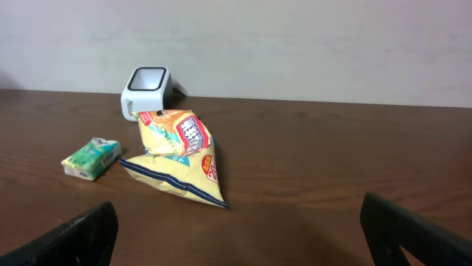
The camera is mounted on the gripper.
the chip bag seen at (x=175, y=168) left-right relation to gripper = Left.
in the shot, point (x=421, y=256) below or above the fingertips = Below.
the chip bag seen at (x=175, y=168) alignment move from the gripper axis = Left by 0.07 meters, down by 0.08 meters.
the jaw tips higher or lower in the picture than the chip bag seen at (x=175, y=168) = Lower.
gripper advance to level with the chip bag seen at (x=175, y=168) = 0.16 meters.
